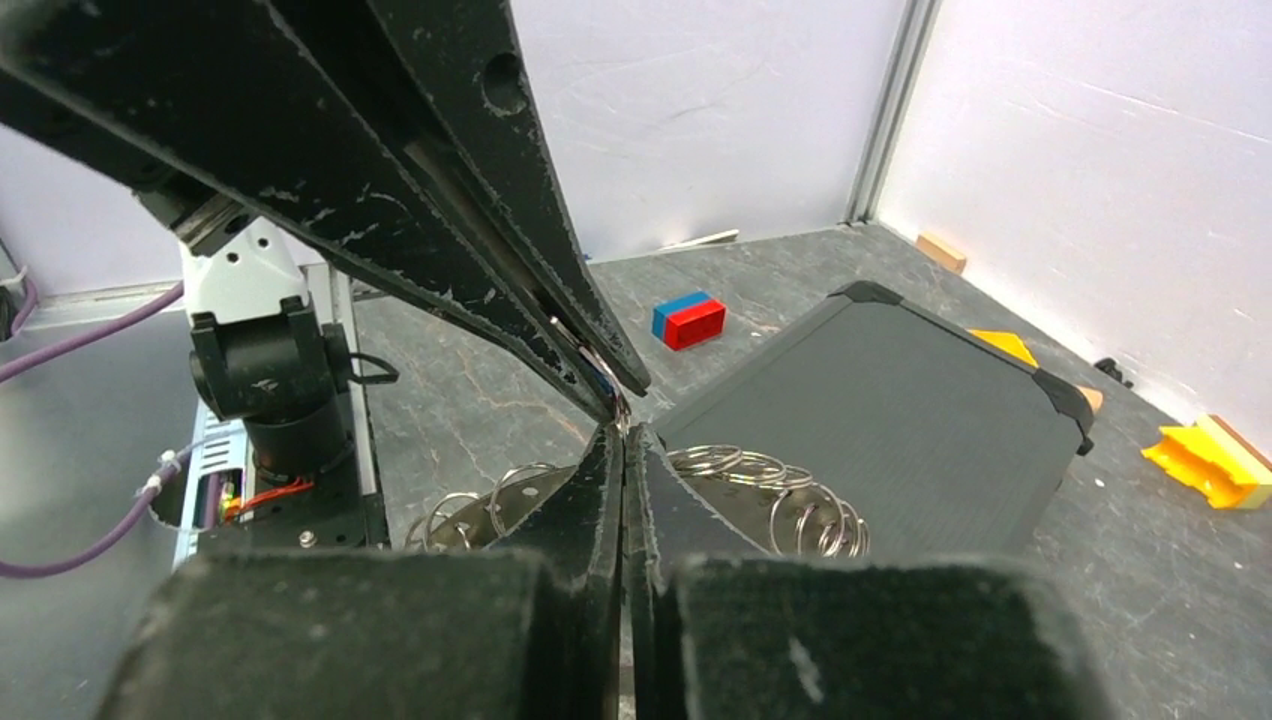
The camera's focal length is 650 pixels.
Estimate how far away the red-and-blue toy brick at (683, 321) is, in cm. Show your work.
Real size ≈ 7.6 cm
Opposite edges: (652, 333), (724, 307)
Size in the image = √((724 − 652)² + (333 − 307)²) = 77 px
Distance = focal length × real size ÷ size in the image = 650 × 7.6 ÷ 77 = 64.2 cm
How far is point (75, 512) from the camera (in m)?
0.445
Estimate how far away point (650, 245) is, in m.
0.886
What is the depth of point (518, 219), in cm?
11.0
